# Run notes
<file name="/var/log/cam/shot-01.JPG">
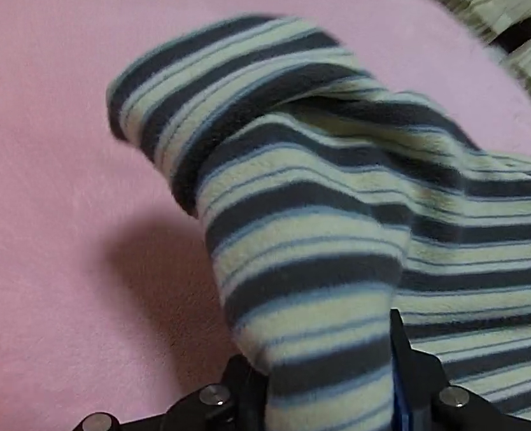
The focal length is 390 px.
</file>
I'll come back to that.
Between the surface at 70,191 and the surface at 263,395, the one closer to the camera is the surface at 263,395.
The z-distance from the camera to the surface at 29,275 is 15 centimeters.
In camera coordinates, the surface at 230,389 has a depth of 8 centimeters.
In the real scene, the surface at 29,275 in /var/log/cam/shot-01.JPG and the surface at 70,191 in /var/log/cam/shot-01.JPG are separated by 5 centimeters, point to point.
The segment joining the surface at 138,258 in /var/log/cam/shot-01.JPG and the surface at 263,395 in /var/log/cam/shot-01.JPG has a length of 12 centimeters.
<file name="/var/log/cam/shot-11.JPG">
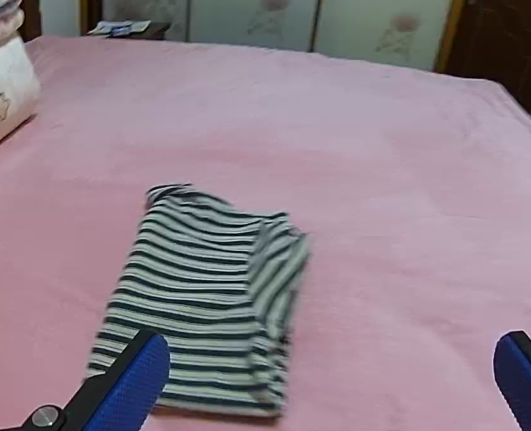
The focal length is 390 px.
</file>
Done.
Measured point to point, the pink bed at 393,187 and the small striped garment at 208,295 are 43 centimeters apart.
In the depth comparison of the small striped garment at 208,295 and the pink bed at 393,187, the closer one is the small striped garment.
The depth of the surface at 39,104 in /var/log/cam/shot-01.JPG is 21 centimeters.
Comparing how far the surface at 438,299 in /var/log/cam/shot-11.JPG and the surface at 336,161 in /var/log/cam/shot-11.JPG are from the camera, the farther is the surface at 336,161 in /var/log/cam/shot-11.JPG.
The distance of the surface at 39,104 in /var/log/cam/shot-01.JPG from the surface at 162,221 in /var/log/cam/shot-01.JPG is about 12 centimeters.
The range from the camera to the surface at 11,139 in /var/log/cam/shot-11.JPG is 76 centimeters.
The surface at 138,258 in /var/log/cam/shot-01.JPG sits 18 centimeters from the camera.
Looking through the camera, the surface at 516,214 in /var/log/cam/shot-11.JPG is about 64 centimeters away.
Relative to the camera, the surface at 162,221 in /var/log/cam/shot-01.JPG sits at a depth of 20 centimeters.
